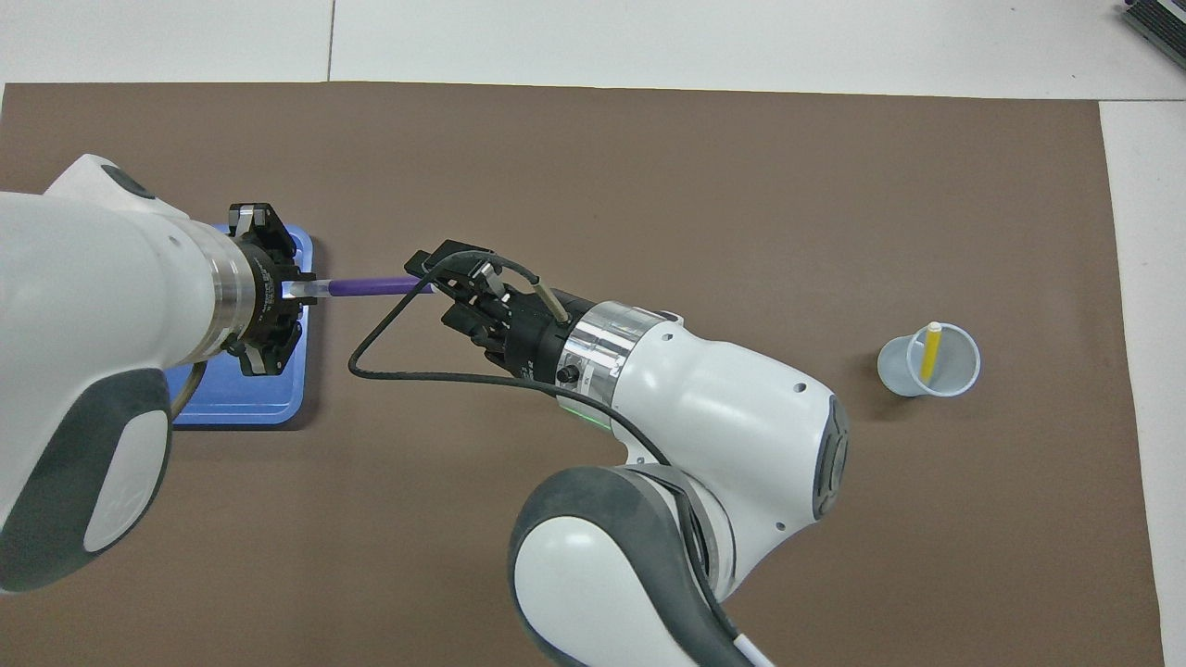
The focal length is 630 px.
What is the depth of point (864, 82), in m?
0.938
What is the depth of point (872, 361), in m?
0.882
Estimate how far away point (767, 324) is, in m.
0.890
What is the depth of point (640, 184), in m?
0.922
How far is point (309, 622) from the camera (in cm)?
81.7
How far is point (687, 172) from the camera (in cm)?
92.3
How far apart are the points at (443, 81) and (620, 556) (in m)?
0.822
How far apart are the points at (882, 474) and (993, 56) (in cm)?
64.5
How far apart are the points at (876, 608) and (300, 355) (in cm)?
83.1
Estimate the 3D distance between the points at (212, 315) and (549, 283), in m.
0.568
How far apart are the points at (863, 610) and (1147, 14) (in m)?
0.954
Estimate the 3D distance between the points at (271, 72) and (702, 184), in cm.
65.3
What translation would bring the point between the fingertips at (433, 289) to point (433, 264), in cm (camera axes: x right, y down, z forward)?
2.0, -1.3, -8.1
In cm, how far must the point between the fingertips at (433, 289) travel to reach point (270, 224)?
13.5
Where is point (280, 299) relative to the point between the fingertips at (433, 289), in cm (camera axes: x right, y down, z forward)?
-7.9, 1.5, -11.0
